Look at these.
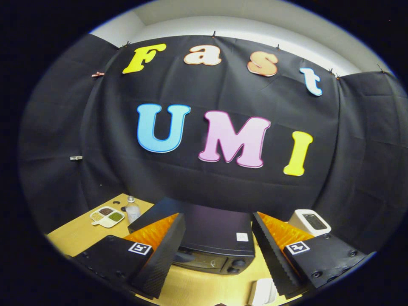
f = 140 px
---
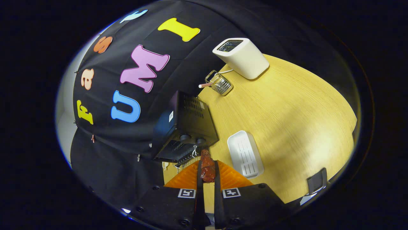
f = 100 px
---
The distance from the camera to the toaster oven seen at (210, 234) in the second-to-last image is 304 mm.
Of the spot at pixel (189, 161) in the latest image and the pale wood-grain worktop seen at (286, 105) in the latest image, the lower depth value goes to the pale wood-grain worktop seen at (286, 105) in the latest image.
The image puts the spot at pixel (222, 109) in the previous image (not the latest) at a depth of 728 mm.
